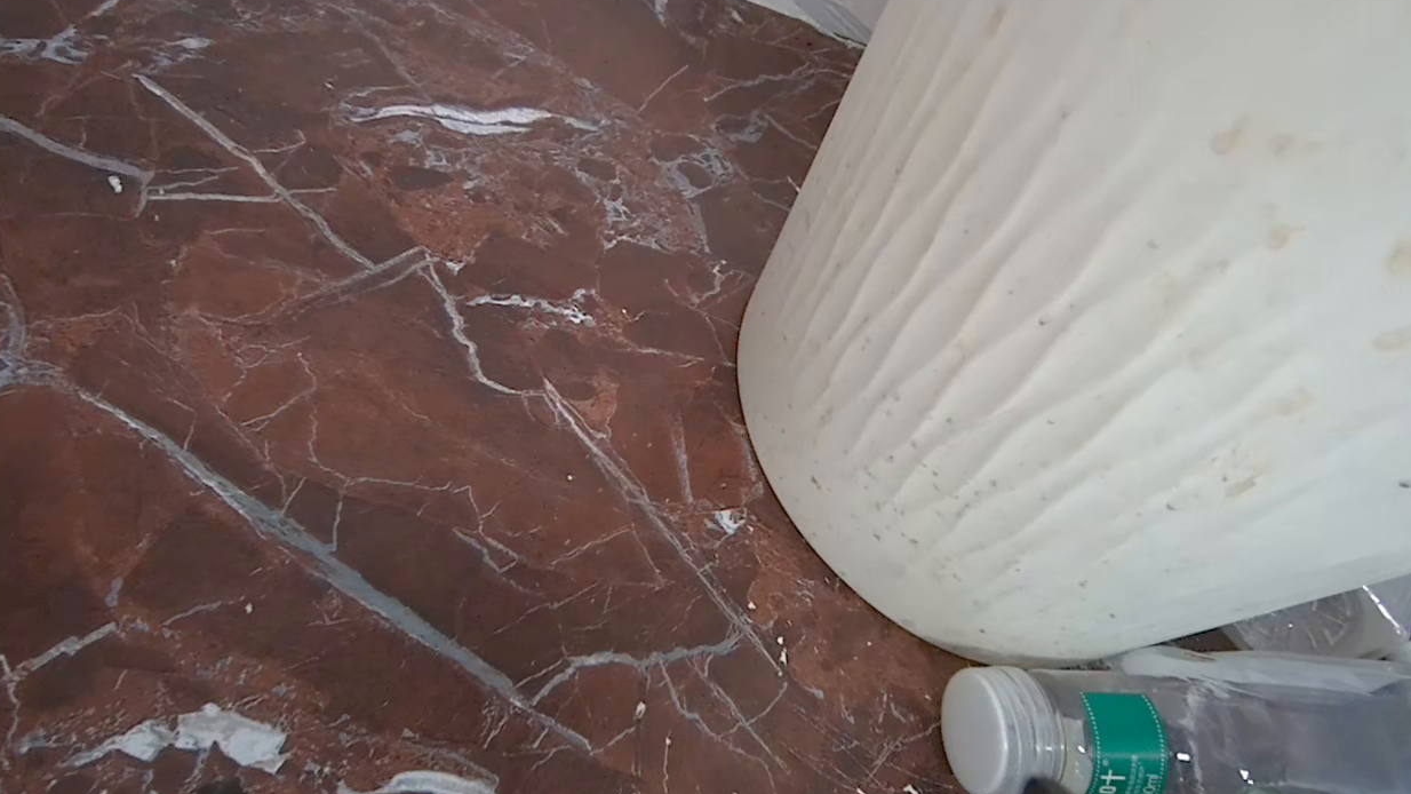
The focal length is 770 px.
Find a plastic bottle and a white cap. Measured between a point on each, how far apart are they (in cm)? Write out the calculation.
Plastic bottle: at (1252, 749), depth ≈ 25.4 cm
White cap: at (1001, 716), depth ≈ 25.2 cm
Offset across the image ≈ 8.5 cm
Depth offset = 25.4 − 25.2 = 0.2 cm
Distance = √(offset across the image² + depth offset²) = √(8.5² + 0.2²) = 8.5 cm
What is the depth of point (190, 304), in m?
0.296
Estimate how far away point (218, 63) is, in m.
0.363
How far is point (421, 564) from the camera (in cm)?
26.9
